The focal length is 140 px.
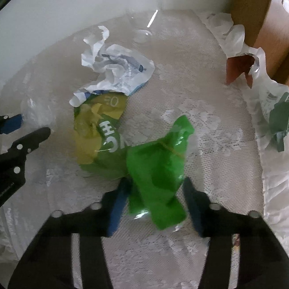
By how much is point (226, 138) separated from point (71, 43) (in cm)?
25.8

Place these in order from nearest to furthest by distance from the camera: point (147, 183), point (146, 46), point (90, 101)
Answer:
point (147, 183), point (90, 101), point (146, 46)

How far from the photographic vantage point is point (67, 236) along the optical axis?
54mm

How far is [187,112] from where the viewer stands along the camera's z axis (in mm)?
123

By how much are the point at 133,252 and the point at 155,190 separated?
86mm

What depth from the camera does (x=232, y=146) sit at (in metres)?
0.114

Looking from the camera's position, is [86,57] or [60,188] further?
[60,188]

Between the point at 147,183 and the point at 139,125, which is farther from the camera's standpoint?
the point at 139,125

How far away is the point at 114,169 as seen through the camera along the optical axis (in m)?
0.107

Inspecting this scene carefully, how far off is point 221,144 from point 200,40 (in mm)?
142

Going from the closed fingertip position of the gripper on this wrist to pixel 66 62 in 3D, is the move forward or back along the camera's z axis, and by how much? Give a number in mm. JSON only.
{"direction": "forward", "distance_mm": 20}

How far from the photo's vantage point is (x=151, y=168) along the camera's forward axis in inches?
3.46

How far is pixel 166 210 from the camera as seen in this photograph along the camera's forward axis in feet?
0.290

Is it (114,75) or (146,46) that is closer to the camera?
(114,75)

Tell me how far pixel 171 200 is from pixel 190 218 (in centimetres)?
4.0

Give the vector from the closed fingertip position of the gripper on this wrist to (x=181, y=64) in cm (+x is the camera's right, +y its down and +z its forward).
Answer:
(2.9, -12.8, 0.3)

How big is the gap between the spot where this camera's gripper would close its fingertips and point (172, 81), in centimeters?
10.5

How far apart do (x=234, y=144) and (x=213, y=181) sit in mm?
43

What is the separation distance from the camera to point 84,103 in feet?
0.361

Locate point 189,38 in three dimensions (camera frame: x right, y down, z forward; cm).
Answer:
(5.6, -14.2, 13.5)

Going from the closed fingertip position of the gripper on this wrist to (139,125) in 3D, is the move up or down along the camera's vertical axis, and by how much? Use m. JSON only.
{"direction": "up", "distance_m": 0.056}

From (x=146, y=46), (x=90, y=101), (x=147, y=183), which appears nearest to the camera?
(x=147, y=183)

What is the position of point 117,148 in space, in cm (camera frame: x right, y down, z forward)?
(-2.2, 0.3, 10.9)

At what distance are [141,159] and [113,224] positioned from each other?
45 mm

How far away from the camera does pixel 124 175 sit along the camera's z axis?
0.115 metres

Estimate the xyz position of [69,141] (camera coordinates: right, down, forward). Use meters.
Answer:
(-0.081, -0.004, 0.132)

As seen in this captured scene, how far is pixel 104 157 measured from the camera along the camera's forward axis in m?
0.102
